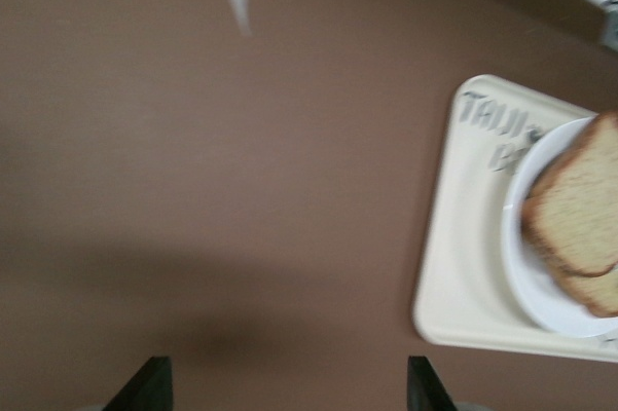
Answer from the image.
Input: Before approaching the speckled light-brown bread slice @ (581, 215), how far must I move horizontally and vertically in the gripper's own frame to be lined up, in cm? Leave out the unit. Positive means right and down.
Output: [+26.0, -4.3]
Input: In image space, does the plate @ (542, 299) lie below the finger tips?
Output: no
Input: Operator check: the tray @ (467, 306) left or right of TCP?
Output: right
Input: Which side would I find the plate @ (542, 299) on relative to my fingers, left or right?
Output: right
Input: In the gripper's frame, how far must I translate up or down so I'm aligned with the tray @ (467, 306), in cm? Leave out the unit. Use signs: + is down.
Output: +5.1
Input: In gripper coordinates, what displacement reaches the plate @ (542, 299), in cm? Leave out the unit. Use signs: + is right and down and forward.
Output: [+25.4, +5.3, +26.0]
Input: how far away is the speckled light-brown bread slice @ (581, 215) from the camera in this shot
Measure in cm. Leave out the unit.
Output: 37.2
